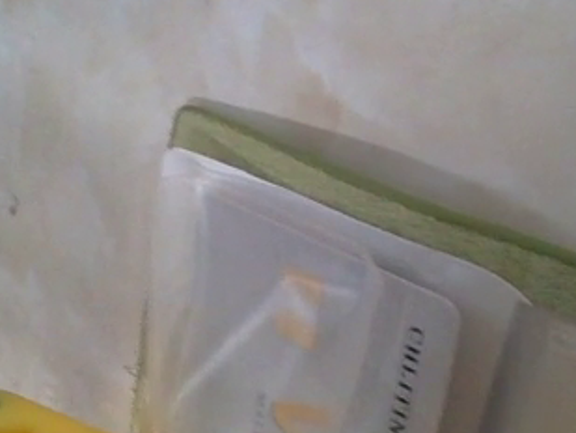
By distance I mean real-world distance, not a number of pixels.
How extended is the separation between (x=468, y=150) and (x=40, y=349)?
12.7 centimetres

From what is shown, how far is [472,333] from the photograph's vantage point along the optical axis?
98mm

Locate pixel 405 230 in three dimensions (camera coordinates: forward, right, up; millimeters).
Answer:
(107, 17, -2)

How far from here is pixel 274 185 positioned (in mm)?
122

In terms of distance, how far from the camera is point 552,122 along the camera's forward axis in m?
0.091

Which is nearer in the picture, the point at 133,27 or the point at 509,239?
the point at 509,239

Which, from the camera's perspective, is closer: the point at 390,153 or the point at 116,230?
the point at 390,153

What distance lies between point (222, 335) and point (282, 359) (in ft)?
0.053

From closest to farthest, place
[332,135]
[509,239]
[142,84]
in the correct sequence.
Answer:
[509,239] < [332,135] < [142,84]

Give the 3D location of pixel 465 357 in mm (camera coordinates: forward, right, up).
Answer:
(99, 24, -19)

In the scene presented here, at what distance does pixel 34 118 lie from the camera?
0.176 metres

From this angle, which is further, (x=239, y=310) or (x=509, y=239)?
(x=239, y=310)

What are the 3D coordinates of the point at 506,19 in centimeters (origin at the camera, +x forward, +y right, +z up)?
(9.4, 2.9, 2.6)

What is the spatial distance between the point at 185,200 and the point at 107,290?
36 mm

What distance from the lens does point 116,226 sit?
0.518ft

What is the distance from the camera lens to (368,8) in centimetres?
10.9

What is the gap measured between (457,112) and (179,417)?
0.078 m

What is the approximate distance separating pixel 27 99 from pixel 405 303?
0.114 metres

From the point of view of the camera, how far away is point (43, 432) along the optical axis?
5.08 inches

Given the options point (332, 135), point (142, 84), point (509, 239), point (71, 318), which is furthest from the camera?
point (71, 318)

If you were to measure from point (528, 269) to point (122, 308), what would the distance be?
0.094m

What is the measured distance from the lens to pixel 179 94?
0.461 feet

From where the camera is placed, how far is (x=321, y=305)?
116 mm
